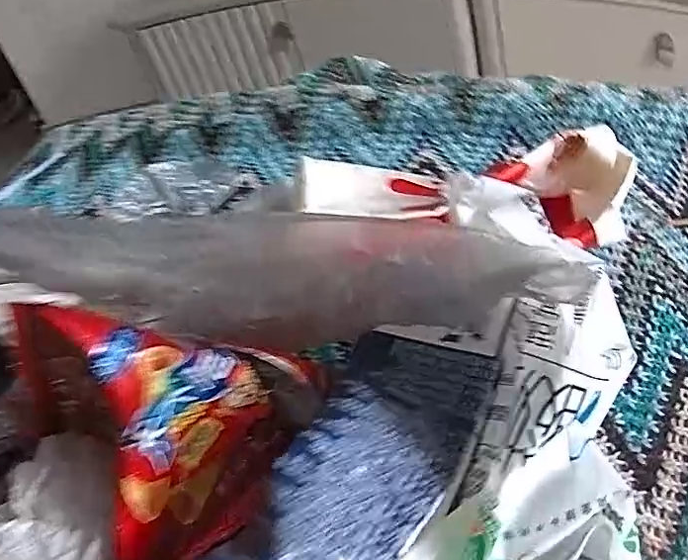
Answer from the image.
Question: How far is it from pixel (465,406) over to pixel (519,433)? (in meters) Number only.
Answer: 0.013

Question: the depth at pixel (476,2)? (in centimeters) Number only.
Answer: 92.2

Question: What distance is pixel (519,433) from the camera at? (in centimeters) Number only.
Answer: 11.9

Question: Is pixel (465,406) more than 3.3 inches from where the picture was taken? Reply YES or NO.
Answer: YES

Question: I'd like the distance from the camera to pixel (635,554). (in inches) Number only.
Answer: 5.0

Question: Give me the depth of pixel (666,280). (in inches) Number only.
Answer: 8.1

